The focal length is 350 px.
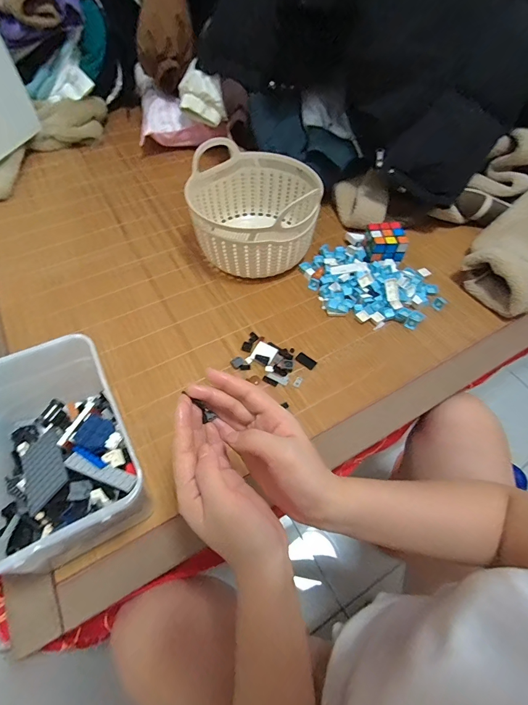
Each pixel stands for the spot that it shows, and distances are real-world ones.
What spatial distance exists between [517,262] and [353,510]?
52.7 centimetres

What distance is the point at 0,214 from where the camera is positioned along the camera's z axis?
0.723 metres

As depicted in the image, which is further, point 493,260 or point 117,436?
point 493,260

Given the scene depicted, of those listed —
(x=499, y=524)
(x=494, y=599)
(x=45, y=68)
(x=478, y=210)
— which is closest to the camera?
(x=494, y=599)

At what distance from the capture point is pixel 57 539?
0.976 feet

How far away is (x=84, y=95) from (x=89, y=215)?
0.364 metres

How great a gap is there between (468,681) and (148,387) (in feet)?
1.457

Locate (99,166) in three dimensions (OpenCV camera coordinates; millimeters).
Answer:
(-398, -450, 847)

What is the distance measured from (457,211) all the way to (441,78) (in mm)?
234

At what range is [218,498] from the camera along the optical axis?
0.867 ft

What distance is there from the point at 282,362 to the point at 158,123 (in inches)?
27.59

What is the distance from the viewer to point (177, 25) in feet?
2.410

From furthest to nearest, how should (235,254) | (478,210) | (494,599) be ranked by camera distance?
(478,210), (235,254), (494,599)

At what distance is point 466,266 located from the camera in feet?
2.019

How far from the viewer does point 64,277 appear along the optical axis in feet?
2.074

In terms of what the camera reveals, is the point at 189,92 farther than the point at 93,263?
Yes

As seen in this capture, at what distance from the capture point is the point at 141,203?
76.1 cm

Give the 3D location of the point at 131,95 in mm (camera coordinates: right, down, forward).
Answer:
(-367, -708, 967)

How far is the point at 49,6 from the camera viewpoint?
2.390 ft

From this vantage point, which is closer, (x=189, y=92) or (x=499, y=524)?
(x=499, y=524)

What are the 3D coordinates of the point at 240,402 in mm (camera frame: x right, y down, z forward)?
(-21, 46, 318)

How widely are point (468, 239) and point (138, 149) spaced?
80.8 centimetres

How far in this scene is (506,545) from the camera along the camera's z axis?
321 mm
